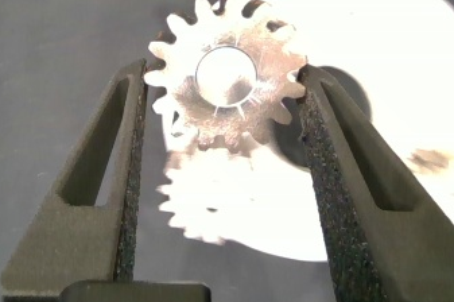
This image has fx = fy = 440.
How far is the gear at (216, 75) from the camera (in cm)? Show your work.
Physical size ≈ 3.4 cm
Endpoints: (167, 91), (292, 51)
Size in the image = √((292 − 167)² + (91 − 51)²) = 131 px
Distance = focal length × physical size / size in the image = 440 × 3.4 / 131 = 11.4 cm
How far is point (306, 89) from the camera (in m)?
0.110
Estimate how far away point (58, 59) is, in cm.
20.4
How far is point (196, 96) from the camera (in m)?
0.115
